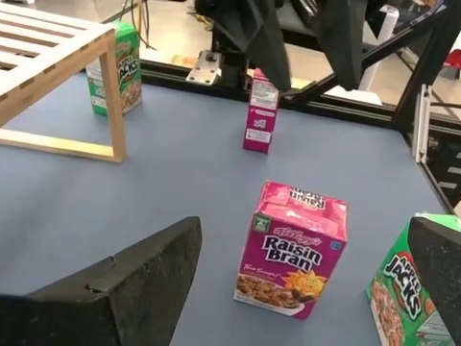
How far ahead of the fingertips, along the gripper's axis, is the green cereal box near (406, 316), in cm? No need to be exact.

Close to 11 centimetres.

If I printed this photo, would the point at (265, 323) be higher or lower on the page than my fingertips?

In the photo, the point at (265, 323) appears lower than the fingertips.

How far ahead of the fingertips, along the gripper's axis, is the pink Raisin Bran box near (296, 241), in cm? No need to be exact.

Close to 10 centimetres.

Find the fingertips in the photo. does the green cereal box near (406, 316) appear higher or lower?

The green cereal box near (406, 316) is lower in the photo.

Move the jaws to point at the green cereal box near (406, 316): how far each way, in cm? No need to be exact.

Move the gripper 10 centimetres right and 14 centimetres down.

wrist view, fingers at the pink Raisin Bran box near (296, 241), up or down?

Down from the camera's view.

